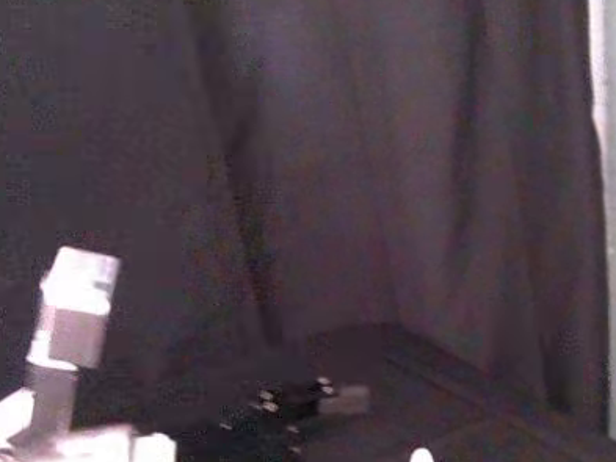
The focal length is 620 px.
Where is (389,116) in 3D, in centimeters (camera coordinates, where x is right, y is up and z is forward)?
(10.7, 14.8, 81.2)

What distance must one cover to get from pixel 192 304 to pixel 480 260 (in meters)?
0.40

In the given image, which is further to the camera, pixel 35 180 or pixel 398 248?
pixel 398 248

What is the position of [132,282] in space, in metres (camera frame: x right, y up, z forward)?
(-0.215, -0.065, 0.789)

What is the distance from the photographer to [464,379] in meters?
0.67

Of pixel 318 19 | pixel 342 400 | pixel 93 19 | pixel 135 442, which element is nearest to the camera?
pixel 135 442

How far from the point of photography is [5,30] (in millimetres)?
711

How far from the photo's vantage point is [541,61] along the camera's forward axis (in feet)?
2.57

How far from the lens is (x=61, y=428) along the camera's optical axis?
1.098ft

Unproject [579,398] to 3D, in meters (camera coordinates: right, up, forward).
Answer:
(0.397, -0.246, 0.850)

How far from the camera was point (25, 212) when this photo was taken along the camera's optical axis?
748 millimetres

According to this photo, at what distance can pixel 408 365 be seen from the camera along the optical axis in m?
0.73

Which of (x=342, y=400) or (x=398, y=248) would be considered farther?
(x=398, y=248)

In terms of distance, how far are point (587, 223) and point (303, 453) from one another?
0.49m

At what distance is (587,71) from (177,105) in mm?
516

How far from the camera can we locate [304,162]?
813 mm

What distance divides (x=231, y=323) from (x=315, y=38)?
0.38 metres

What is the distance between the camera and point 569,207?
80.5 cm

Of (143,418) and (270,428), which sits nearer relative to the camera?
(270,428)

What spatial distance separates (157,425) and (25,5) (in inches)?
18.73

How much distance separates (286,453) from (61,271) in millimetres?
172

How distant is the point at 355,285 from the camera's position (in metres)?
0.87

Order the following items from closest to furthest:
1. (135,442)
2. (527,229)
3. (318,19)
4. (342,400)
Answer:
(135,442) → (342,400) → (318,19) → (527,229)
